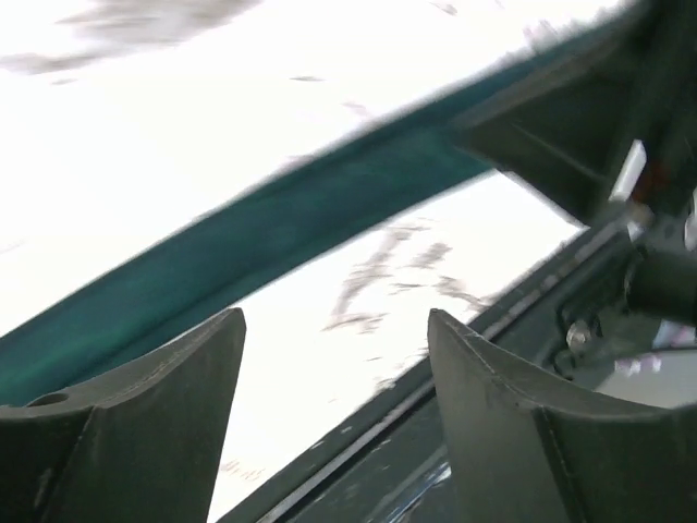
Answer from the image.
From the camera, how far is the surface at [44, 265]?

181 millimeters.

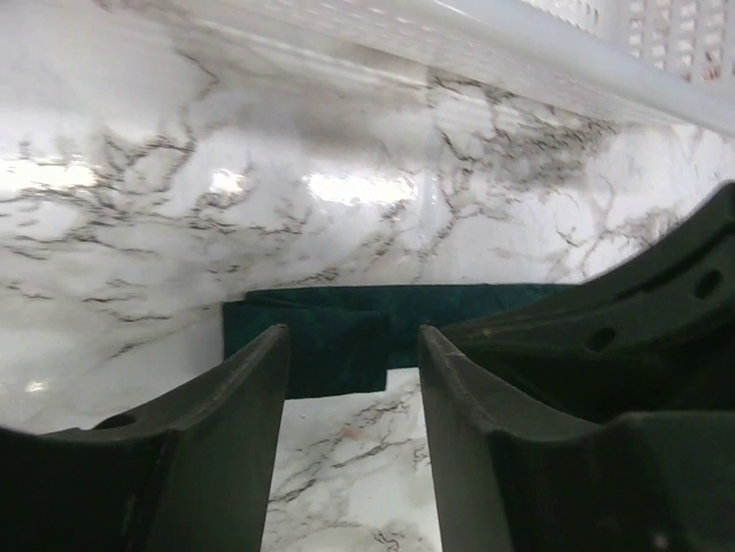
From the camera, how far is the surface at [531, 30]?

119 millimeters.

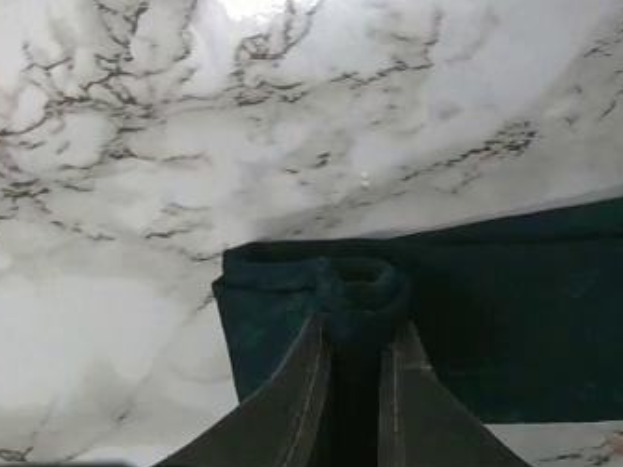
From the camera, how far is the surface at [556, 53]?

146 millimeters.

